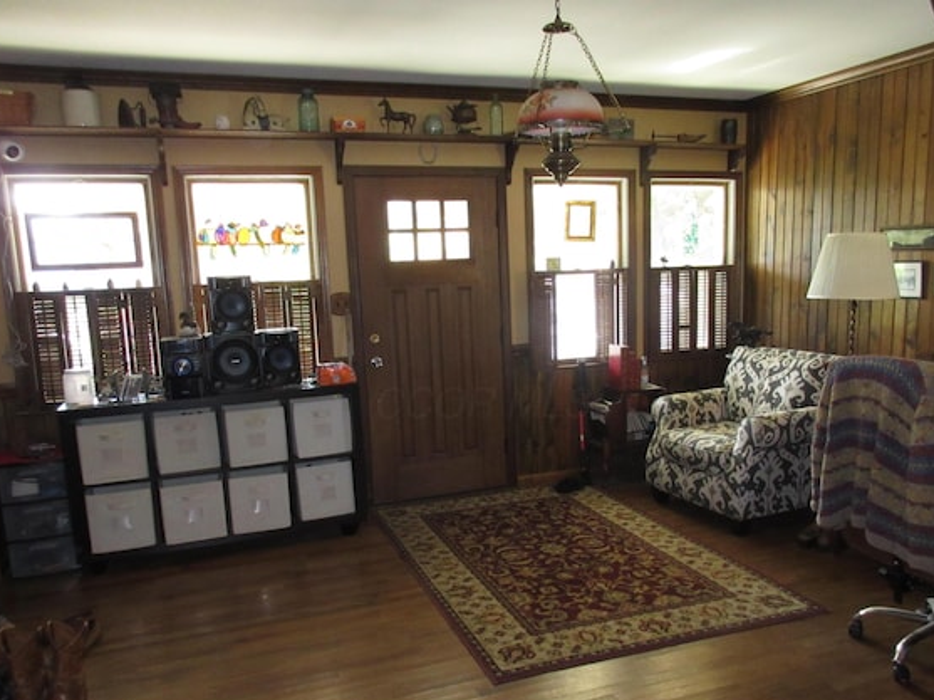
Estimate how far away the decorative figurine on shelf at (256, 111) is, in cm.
431.2
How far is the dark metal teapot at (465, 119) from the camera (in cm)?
466.8
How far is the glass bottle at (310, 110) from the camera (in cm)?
435.5
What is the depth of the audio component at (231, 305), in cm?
401.2
